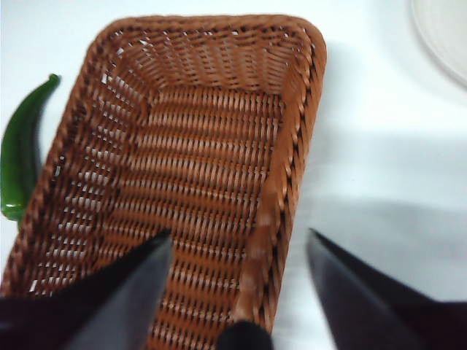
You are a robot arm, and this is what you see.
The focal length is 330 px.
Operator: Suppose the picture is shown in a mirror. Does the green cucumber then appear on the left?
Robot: no
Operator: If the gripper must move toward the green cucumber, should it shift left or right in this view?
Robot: left
